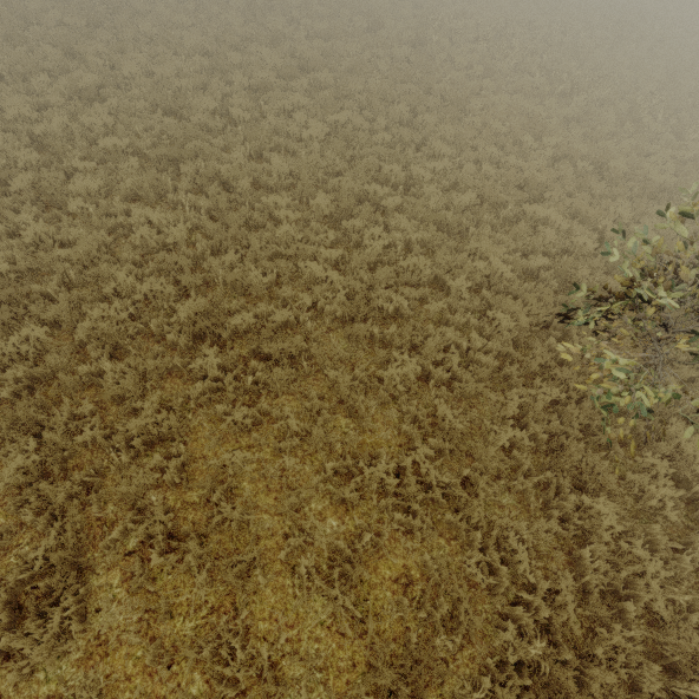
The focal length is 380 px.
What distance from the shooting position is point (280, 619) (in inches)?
175

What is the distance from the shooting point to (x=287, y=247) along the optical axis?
7.71 m

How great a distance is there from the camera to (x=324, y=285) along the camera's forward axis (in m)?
7.46

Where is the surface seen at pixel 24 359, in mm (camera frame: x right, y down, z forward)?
(-5073, 159, 5949)

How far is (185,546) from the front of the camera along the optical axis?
4.45 metres

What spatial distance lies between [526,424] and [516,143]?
1053cm

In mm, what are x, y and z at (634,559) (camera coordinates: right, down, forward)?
(3848, 2827, 5028)

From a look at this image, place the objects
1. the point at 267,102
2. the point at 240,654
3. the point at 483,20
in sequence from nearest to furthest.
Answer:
1. the point at 240,654
2. the point at 267,102
3. the point at 483,20

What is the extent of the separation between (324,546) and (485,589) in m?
2.30

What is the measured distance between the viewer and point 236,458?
5287 millimetres

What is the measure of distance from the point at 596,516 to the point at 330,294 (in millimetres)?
5680

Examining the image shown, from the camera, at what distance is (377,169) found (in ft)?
34.8

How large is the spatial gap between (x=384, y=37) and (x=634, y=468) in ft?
65.4

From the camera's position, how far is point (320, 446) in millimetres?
5413

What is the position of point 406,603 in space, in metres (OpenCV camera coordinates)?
(0.70, 3.11, 4.57)

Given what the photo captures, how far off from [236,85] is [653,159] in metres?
13.9

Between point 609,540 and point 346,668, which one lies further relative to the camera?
point 609,540

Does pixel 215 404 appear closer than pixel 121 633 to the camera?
No

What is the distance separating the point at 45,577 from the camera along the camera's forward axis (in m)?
4.54

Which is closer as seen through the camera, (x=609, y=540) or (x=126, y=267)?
(x=609, y=540)

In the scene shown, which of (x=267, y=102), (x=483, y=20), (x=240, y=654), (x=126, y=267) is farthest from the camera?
(x=483, y=20)

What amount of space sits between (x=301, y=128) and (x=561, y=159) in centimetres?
853

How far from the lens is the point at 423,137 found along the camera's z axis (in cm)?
1196
